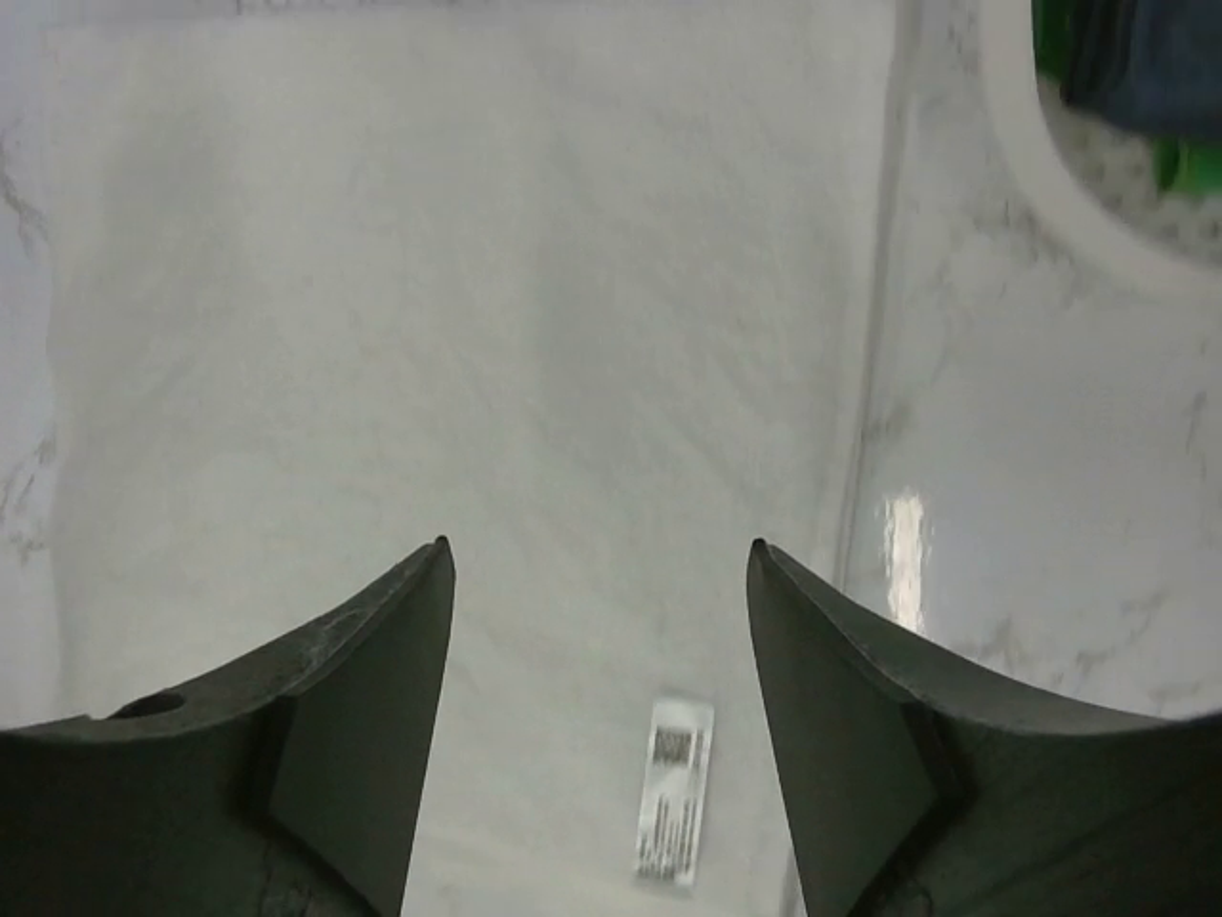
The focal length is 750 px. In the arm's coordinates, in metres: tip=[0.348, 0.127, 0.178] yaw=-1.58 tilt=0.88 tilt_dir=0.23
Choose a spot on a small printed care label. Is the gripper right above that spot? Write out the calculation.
Small printed care label: pixel (680, 734)
Where the gripper would land: (711, 503)
Offset right in the picture ≈ -0.013 m
Offset up in the picture ≈ -0.099 m
Picture right, in the arm's axes = (cos(yaw), sin(yaw)) = (cos(-1.58), sin(-1.58)) = (-0.009, -1.000)
Picture up, in the arm's axes = (-sin(yaw), cos(yaw)) = (1.000, -0.009)
Move = offset right * picture right + offset up * picture up = -0.013 * (-0.009, -1.000) + (-0.099) * (1.000, -0.009) = (-0.099, 0.014) m
New position = tip + move = (0.348, 0.127) + (-0.099, 0.014) = (0.249, 0.141) m
Distance to move = sqrt((-0.099)^2 + 0.014^2) = 0.100 m
Lined up (within 0.02 m)? 0.100 >= 0.02, so no
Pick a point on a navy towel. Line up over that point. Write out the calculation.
Navy towel: pixel (1148, 56)
Where the gripper would land: (711, 503)
Offset right in the picture ≈ 0.139 m
Offset up in the picture ≈ 0.140 m
Picture right, in the arm's axes = (cos(yaw), sin(yaw)) = (cos(-1.58), sin(-1.58)) = (-0.009, -1.000)
Picture up, in the arm's axes = (-sin(yaw), cos(yaw)) = (1.000, -0.009)
Move = offset right * picture right + offset up * picture up = 0.139 * (-0.009, -1.000) + 0.140 * (1.000, -0.009) = (0.139, -0.140) m
New position = tip + move = (0.348, 0.127) + (0.139, -0.140) = (0.487, -0.013) m
Distance to move = sqrt(0.139^2 + (-0.140)^2) = 0.197 m
Lined up before moving (within 0.02 m)? 0.197 >= 0.02, so no
